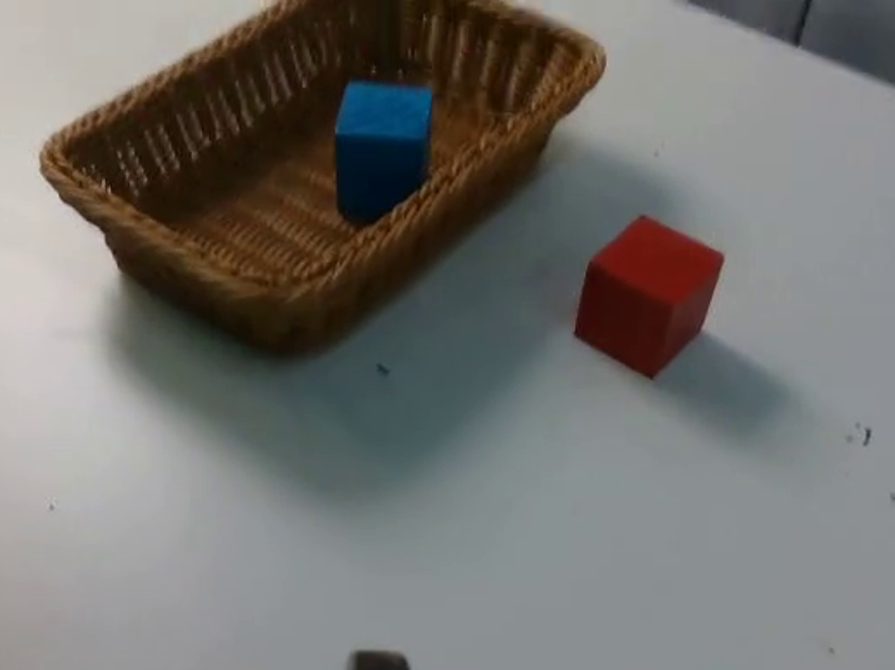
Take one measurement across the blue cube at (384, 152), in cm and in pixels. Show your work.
Real span ≈ 5.2 cm
Opposite edges: (336, 152), (429, 152)
Span in pixels = 429 - 336 = 93 px
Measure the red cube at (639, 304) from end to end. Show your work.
Real span ≈ 6.9 cm
Opposite edges: (613, 357), (676, 232)
Span in pixels = sqrt((676 - 613)^2 + (357 - 232)^2) = 140 px
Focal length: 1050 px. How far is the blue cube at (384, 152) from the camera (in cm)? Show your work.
Distance = focal length * real span / span in pixels = 1050 * 5.2 / 93 = 58.7 cm
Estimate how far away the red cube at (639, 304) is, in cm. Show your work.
Distance = focal length * real span / span in pixels = 1050 * 6.9 / 140 = 51.8 cm
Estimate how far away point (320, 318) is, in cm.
53.5
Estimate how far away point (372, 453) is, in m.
0.514
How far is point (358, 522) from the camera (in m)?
0.487
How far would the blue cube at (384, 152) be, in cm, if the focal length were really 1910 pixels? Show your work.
Distance = focal length * real span / span in pixels = 1910 * 5.2 / 93 = 106.8 cm
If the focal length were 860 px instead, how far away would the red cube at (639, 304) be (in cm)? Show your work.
Distance = focal length * real span / span in pixels = 860 * 6.9 / 140 = 42.4 cm
